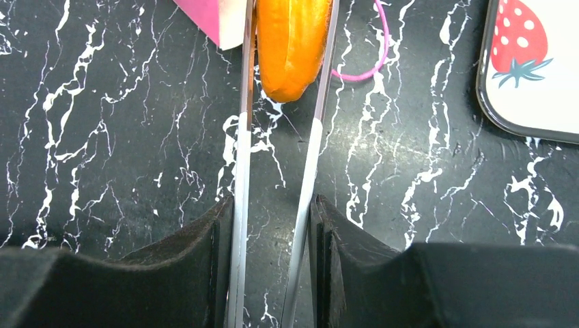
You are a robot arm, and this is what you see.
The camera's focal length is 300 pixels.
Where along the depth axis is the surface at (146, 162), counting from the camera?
12.4 inches.
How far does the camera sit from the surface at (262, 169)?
11.8 inches.
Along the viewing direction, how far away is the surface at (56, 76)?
13.0 inches.
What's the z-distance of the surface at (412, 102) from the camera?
11.1 inches.
